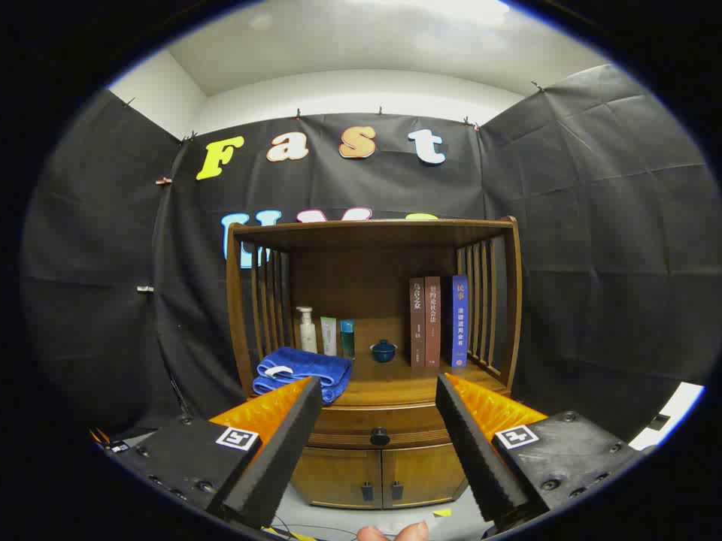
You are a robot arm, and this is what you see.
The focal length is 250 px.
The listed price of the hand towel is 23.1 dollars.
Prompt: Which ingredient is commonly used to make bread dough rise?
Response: Yeast

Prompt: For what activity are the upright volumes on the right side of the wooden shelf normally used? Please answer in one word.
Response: Reading

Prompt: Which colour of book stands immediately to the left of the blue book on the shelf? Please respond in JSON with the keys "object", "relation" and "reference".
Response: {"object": "brown book", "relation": "immediately to the left of", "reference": "blue book"}

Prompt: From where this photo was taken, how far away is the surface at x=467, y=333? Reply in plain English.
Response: 21.7 inches, roughly.

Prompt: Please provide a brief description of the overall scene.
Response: A wooden cabinet with an open shelf stands in front of black sheeting decorated with large colourful letters. The shelf holds a folded blue cloth, several toiletry containers, a small lidded pot and three upright books. Two dark gripper jaws with orange inner parts extend into the foreground.

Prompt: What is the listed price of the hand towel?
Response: The listed price of the hand towel is 23.1 dollars.

